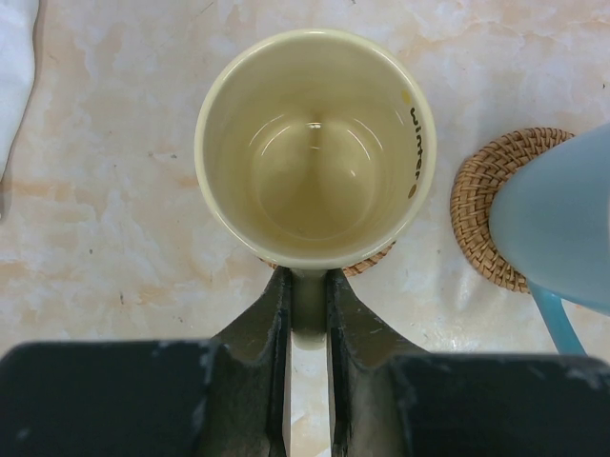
For this frame, decide whether the end effector is aligned with the cream-yellow cup near (316, 135) to within 0.6 inches. Yes or no? Answer: No.
Work out how far left or right the coaster near (483, 173) is from the claw. Give it in inches. Answer: Right: 3.9 inches.
How far forward, along the gripper's axis, is the cream-yellow cup near (316, 135) from the tips of the jaws, in inches? Answer: 2.2 inches.
how much further forward from fingertips to the coaster near (483, 173)
Give it in inches. Answer: 3.3 inches.
